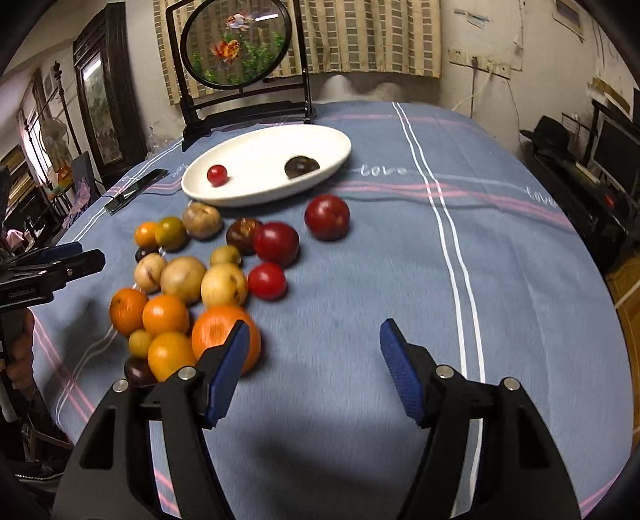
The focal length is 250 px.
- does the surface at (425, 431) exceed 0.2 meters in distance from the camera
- no
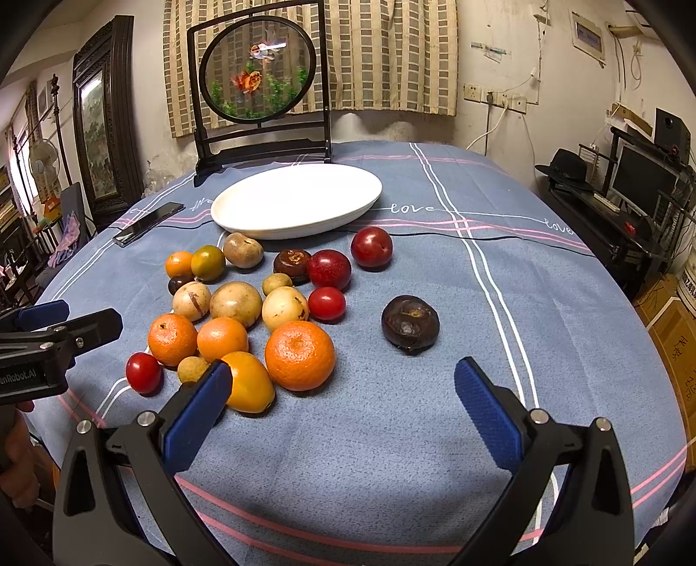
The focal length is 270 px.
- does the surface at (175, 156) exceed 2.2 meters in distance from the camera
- no
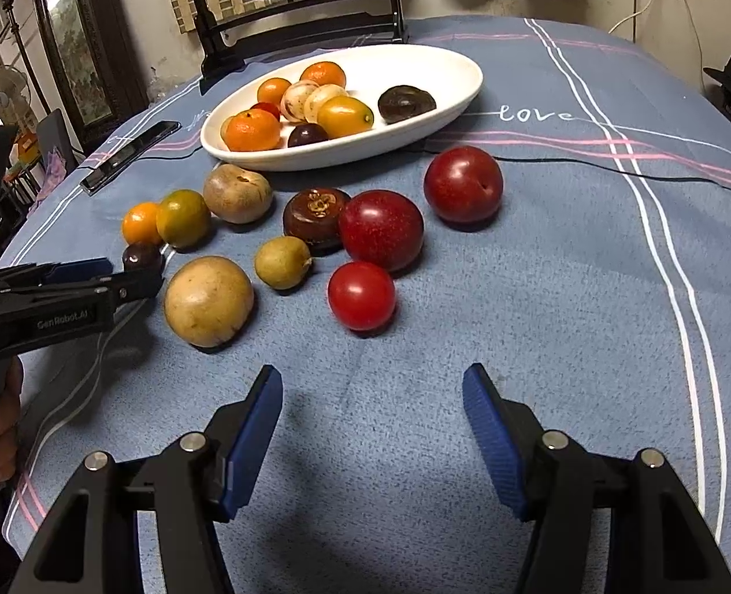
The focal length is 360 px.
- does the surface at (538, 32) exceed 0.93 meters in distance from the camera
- no
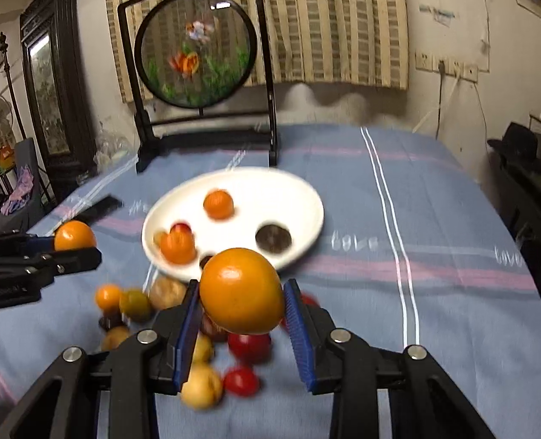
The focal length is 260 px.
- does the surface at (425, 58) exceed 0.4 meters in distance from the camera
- yes
